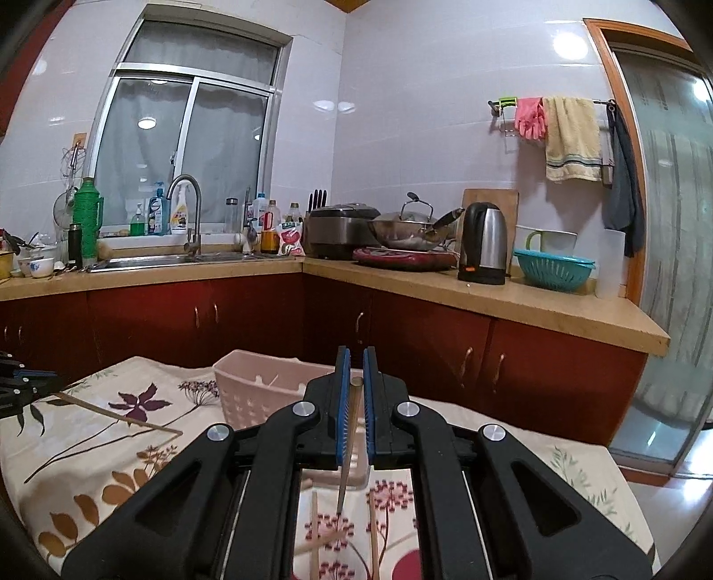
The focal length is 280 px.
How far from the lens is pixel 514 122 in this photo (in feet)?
2.550

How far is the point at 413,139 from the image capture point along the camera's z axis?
49.90 inches

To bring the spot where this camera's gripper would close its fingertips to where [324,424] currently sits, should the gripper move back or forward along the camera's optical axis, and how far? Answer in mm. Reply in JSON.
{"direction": "back", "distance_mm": 53}

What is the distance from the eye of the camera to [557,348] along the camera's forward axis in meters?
0.437

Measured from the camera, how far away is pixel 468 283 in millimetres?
700

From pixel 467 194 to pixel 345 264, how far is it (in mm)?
627

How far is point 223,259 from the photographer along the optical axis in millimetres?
946

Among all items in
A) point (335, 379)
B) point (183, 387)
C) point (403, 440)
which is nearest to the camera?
point (403, 440)

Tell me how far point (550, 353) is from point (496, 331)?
13.3 centimetres

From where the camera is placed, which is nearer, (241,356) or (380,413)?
(380,413)

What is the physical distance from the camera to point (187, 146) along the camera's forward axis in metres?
1.203

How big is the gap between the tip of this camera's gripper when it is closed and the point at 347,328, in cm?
76.3

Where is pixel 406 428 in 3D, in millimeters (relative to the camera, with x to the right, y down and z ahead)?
(15, 42, 74)

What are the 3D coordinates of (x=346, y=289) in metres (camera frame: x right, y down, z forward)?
(-0.036, 0.007, 0.873)

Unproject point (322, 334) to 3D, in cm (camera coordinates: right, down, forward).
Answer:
(-12.6, 17.0, 98.9)

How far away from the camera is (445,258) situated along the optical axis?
0.965 m

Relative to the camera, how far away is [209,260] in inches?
37.14

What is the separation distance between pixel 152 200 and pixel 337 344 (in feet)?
3.669

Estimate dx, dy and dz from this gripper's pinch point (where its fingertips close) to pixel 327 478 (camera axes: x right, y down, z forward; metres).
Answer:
(-0.037, 0.192, 0.141)

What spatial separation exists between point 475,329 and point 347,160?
4.684ft

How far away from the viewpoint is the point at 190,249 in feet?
3.555

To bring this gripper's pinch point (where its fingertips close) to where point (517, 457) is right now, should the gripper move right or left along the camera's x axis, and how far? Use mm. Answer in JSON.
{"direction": "right", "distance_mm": 42}

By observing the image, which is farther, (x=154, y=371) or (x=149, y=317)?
(x=149, y=317)

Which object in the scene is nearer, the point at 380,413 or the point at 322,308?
the point at 380,413

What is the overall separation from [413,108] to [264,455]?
62.35 inches

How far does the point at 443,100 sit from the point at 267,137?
3.479 ft

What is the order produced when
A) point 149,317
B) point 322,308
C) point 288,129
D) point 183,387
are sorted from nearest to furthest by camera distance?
point 183,387 < point 149,317 < point 322,308 < point 288,129
